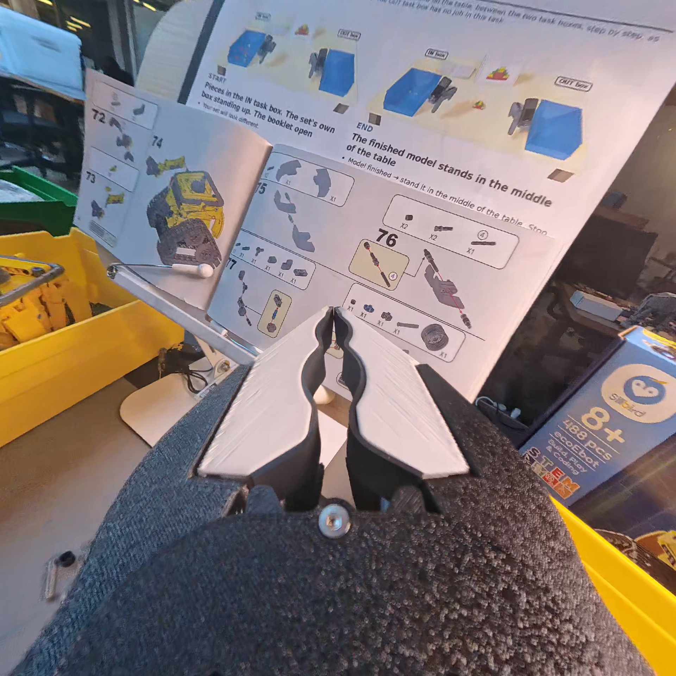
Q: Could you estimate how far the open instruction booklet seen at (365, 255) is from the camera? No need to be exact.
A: 0.17 m.
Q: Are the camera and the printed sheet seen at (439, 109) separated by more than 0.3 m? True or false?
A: False.
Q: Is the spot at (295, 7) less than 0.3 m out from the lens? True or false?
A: True.
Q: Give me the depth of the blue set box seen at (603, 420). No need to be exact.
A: 0.24 m.
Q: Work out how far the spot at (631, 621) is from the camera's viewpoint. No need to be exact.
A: 0.20 m.
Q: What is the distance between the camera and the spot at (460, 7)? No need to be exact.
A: 0.16 m.
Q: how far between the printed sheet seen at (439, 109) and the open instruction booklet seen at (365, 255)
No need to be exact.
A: 0.09 m.
